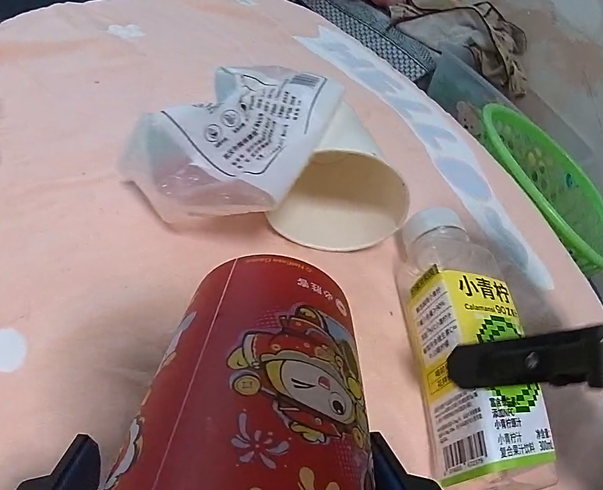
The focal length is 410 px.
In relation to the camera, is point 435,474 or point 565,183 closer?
point 435,474

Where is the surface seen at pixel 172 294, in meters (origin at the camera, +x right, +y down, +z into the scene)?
(-0.060, 0.022, 0.185)

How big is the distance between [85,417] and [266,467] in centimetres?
11.0

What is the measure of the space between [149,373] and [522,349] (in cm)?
15.1

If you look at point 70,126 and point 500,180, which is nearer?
point 70,126

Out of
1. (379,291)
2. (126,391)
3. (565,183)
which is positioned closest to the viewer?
(126,391)

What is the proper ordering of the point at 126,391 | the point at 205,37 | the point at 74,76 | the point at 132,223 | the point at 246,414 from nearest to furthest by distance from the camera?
the point at 246,414
the point at 126,391
the point at 132,223
the point at 74,76
the point at 205,37

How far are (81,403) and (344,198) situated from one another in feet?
0.585

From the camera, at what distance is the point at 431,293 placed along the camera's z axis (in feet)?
0.659

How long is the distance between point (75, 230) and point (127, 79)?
0.166 meters

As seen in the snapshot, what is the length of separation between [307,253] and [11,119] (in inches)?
8.84

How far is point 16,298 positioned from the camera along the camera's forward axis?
6.16 inches

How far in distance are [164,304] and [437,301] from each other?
13.1 cm

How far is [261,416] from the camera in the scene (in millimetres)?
73

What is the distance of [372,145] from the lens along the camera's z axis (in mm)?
200

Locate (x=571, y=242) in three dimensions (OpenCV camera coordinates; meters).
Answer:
(0.289, -0.019, 0.372)

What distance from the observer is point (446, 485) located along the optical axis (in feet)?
0.507

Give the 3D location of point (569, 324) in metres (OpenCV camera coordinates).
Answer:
(0.231, 0.052, 0.293)

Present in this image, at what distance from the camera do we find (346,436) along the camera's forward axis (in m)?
0.080

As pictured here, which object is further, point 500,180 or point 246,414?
point 500,180

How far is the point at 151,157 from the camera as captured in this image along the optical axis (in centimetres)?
16.6

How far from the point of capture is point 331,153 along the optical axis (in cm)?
19.0

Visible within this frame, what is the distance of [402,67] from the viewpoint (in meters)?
1.077
